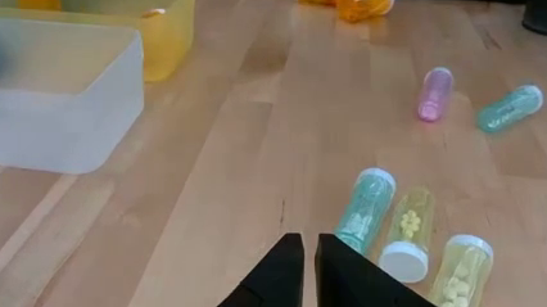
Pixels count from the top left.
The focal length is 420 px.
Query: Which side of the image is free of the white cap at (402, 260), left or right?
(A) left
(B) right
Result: A
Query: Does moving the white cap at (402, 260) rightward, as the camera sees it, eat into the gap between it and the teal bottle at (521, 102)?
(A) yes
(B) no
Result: A
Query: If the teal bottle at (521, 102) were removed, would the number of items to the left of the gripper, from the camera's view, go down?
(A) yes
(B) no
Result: B
